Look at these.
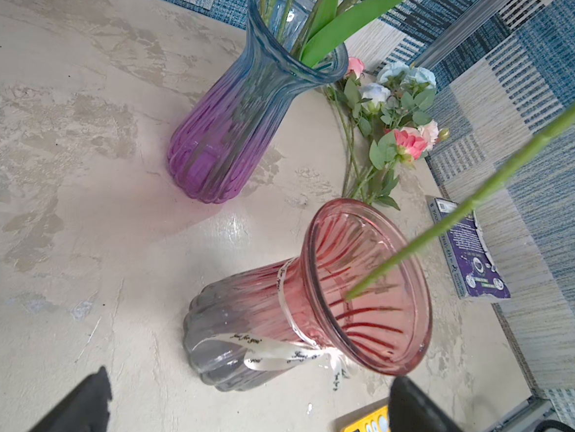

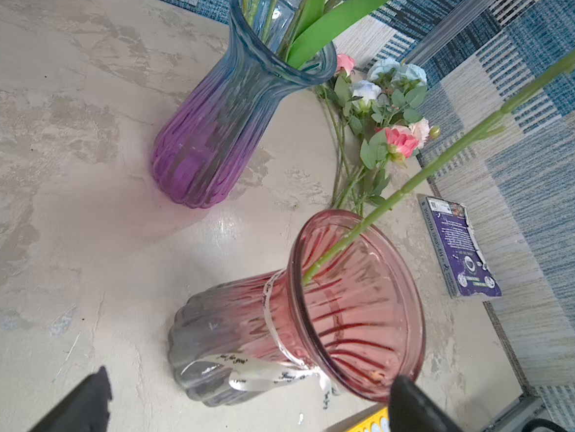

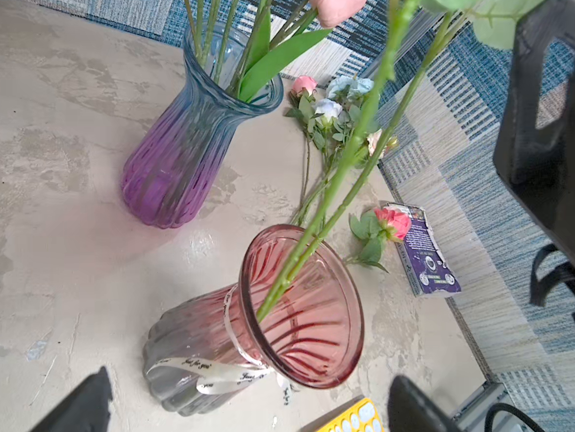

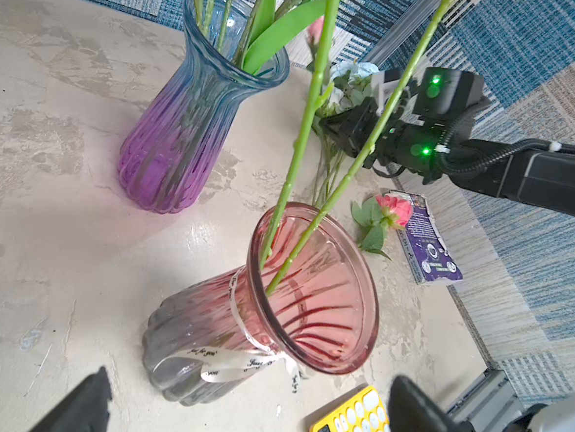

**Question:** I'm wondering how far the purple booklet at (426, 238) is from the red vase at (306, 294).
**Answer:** 57.0 centimeters

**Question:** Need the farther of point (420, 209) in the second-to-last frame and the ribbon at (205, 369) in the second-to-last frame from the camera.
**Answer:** point (420, 209) in the second-to-last frame

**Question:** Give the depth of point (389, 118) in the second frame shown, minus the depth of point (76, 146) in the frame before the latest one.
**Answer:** 32.6 centimeters

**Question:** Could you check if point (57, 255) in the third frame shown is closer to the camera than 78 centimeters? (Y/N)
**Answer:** Y

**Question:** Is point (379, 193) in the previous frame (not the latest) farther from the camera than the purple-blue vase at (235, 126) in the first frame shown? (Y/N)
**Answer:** Y

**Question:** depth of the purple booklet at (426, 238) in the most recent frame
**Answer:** 75.0 centimeters

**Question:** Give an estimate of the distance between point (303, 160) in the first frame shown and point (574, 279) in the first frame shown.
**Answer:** 54.4 centimeters

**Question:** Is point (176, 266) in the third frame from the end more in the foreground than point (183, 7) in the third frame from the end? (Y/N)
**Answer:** Y

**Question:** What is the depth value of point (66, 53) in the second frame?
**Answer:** 37.3 centimeters

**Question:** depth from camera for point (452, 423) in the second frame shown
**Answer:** 8.2 centimeters

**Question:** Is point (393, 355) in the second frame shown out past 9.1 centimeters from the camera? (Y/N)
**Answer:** Y

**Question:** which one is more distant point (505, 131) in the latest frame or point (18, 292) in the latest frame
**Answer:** point (505, 131) in the latest frame

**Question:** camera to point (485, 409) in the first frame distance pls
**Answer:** 57.1 centimeters

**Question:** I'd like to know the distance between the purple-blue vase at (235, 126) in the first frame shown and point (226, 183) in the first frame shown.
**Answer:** 7.5 centimeters

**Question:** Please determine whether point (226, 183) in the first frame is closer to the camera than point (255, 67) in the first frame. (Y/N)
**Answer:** N

